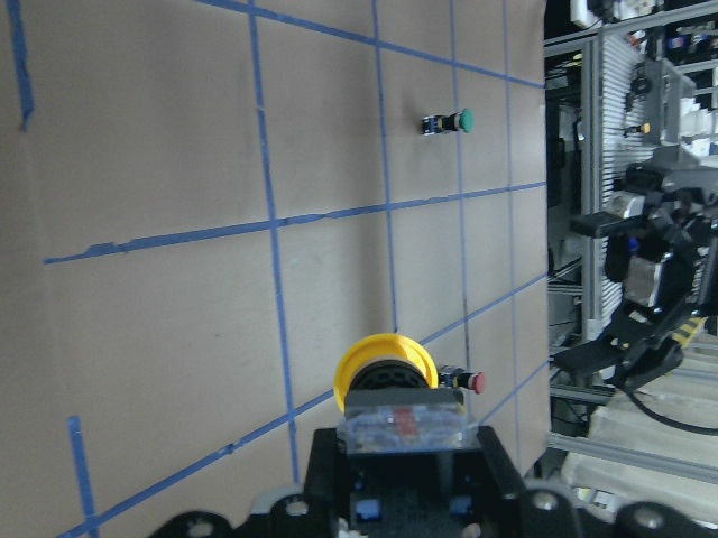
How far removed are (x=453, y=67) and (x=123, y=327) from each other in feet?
2.436

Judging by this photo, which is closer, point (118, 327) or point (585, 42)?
point (118, 327)

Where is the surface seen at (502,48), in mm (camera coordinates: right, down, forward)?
(298, -475, 1110)

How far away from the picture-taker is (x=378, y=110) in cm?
77.7

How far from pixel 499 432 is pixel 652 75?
1.717m

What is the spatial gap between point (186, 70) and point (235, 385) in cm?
33.7

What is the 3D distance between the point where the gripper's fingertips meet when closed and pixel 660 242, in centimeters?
26.5

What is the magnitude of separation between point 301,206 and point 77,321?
29.5 centimetres

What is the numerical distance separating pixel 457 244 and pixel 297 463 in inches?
20.10

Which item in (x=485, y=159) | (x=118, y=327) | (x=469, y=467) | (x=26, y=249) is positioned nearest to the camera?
(x=469, y=467)

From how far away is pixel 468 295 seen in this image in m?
1.029

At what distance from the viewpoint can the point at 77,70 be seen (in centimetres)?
43.9

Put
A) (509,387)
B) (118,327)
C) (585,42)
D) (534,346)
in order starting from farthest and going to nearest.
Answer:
(585,42) → (534,346) → (509,387) → (118,327)

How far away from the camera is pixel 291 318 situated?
649 mm

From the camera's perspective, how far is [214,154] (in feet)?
1.810

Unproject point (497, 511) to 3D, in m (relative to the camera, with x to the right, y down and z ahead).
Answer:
(0.032, 0.056, 0.122)

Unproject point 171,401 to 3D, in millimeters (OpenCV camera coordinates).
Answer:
(-191, 131, 520)

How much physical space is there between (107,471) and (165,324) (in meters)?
0.141

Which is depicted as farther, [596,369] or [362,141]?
[362,141]

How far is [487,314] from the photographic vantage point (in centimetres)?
110.4

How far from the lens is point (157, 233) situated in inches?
19.80

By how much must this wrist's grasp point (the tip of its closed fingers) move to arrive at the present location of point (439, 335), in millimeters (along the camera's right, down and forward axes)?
(127, 60, 786)

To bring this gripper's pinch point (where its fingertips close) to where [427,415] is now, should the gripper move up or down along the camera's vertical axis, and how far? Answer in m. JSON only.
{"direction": "up", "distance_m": 0.020}

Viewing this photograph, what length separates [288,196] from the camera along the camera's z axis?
25.14 inches

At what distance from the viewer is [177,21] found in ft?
1.679

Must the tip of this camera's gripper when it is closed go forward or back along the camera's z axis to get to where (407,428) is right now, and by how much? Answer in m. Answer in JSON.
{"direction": "back", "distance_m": 0.030}

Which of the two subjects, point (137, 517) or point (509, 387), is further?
point (509, 387)
